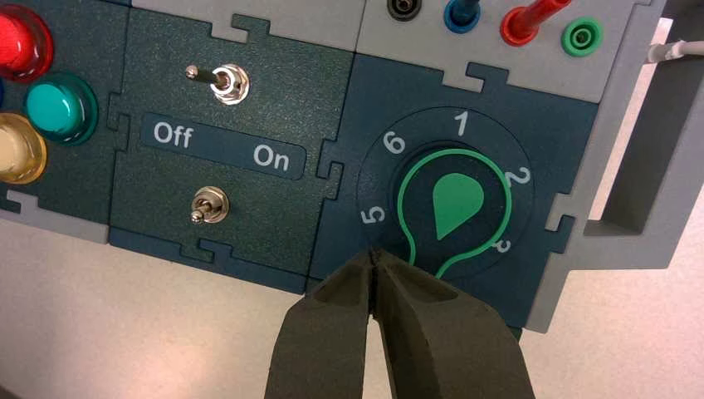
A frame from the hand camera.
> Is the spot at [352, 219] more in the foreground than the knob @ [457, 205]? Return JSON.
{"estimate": false}
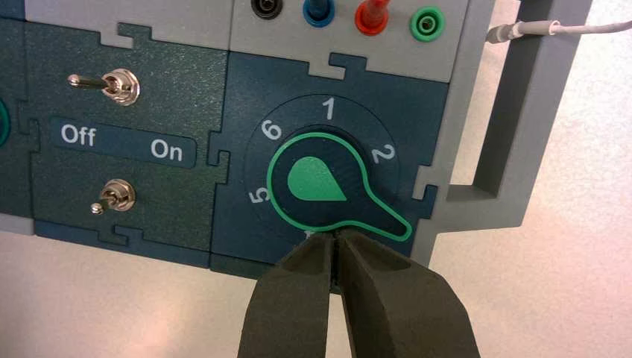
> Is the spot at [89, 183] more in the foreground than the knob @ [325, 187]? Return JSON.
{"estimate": false}
